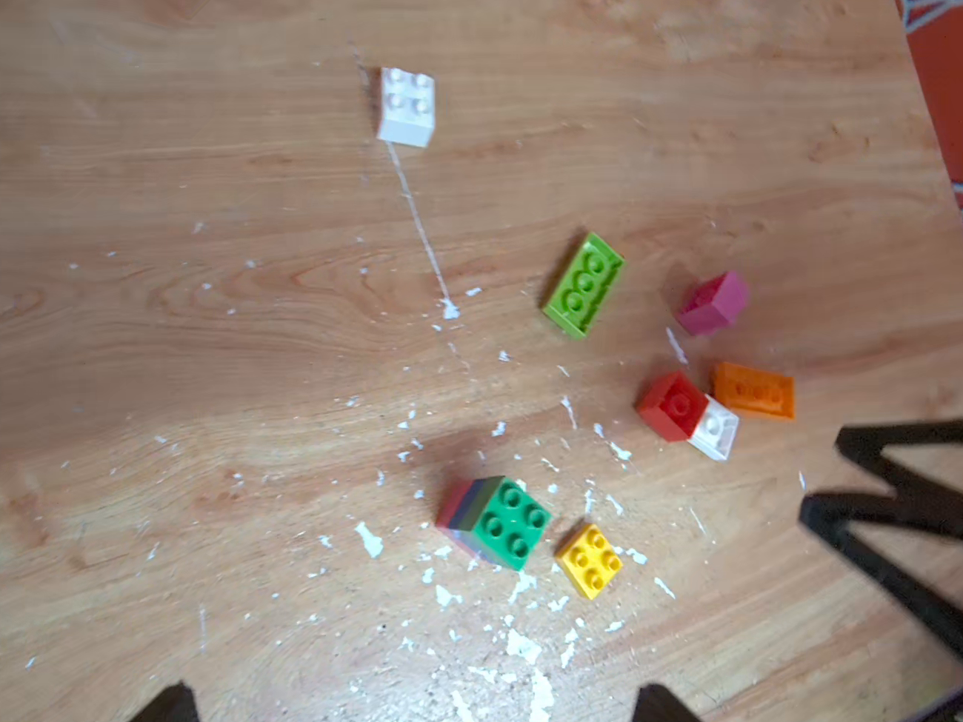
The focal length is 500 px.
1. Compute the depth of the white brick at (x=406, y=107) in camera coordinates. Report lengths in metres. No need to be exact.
0.30 m
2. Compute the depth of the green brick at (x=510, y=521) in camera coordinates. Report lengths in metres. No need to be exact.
0.24 m
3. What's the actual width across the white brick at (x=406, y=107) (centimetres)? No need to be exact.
3 cm
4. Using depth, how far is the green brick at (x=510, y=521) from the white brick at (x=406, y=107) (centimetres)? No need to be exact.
24 cm
